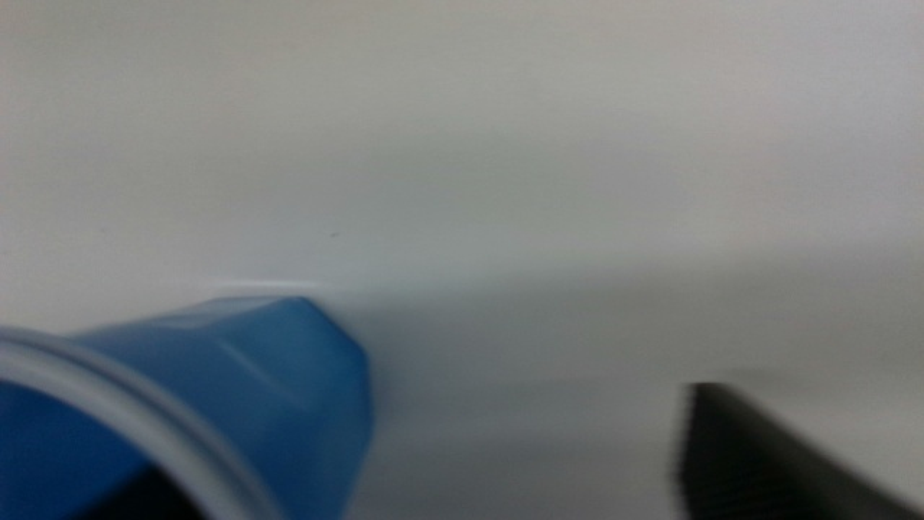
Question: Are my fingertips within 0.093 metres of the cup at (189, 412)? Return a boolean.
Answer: True

